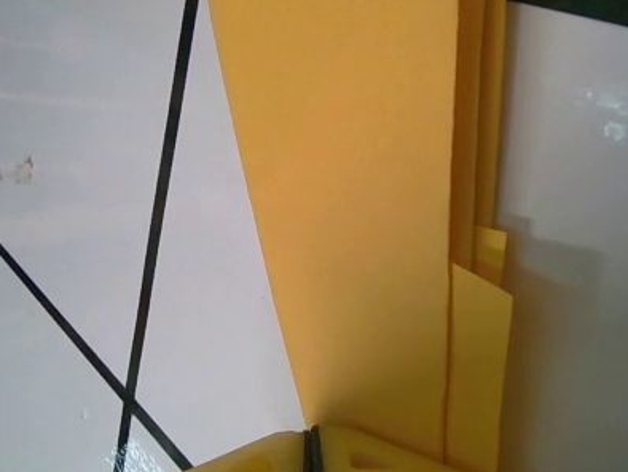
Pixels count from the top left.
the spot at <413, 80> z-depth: 7.3 cm
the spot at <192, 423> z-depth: 12.5 cm
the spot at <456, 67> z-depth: 7.0 cm
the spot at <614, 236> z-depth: 6.5 cm
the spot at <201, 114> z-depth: 11.1 cm
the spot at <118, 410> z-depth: 14.6 cm
